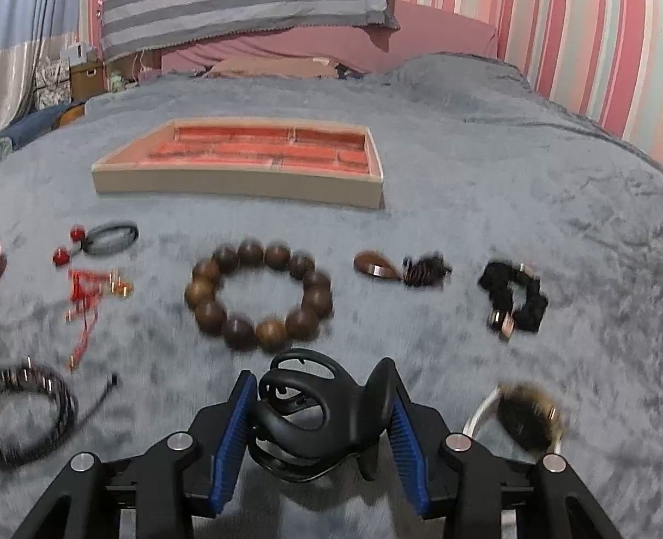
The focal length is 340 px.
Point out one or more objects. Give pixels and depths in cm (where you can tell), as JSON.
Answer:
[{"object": "wooden bead bracelet", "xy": [258, 294]}, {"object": "black cord bracelet", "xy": [24, 420]}, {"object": "watch", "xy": [525, 420], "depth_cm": 14.3}, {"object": "brown pendant", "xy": [375, 267], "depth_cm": 25.0}, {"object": "black scrunchie", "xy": [514, 297], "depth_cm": 24.5}]

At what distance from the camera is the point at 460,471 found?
63 millimetres

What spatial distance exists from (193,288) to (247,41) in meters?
1.922

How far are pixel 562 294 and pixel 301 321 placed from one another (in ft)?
0.771

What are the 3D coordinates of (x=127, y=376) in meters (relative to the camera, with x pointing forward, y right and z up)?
(0.155, -0.113, -0.057)

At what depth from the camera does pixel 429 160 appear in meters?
0.508

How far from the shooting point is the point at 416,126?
0.721 m

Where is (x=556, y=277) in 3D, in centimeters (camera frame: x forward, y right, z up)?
(26.9, 21.4, -0.4)

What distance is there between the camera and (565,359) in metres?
0.201

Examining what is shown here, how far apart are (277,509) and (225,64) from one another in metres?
1.934

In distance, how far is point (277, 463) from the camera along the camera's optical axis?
10.1 centimetres

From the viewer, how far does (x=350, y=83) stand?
1.334 meters

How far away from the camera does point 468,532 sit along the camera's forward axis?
0.044 meters

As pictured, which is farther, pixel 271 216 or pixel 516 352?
pixel 271 216

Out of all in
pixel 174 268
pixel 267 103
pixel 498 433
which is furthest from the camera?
pixel 267 103

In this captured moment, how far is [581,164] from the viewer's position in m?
0.424

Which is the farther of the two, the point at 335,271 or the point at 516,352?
the point at 335,271

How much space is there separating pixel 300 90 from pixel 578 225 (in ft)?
3.154
